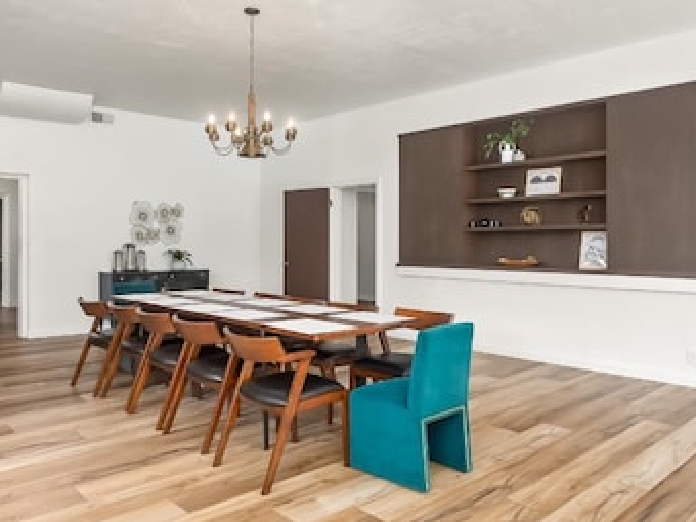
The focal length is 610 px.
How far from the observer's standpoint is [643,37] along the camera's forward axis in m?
4.88

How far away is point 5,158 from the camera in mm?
6761

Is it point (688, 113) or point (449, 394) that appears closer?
point (449, 394)

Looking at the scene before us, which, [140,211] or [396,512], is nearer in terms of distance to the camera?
[396,512]

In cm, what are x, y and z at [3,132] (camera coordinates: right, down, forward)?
(-387, -146, 673)

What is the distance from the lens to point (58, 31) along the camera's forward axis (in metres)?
4.68

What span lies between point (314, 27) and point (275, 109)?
285cm

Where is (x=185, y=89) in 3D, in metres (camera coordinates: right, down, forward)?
(-1.77, -1.87, 6.49)

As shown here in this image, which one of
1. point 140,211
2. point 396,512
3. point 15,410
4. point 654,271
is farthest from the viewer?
point 140,211

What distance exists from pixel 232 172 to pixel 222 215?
0.64 metres

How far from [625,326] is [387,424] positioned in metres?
3.13

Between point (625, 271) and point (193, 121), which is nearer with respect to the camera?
point (625, 271)

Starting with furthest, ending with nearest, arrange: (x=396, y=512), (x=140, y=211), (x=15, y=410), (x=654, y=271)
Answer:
(x=140, y=211)
(x=654, y=271)
(x=15, y=410)
(x=396, y=512)

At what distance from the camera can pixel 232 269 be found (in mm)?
8782

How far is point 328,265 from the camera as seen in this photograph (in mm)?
7914

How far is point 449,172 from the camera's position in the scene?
6.45 m

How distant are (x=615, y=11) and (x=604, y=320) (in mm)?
2549

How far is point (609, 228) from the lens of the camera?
17.2 ft

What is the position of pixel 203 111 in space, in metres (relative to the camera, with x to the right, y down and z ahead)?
(-1.83, -1.90, 7.59)

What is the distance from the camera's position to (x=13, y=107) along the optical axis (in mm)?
6478

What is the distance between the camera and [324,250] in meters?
7.94

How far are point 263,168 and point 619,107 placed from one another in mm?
5212

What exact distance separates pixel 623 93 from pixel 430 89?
204 centimetres
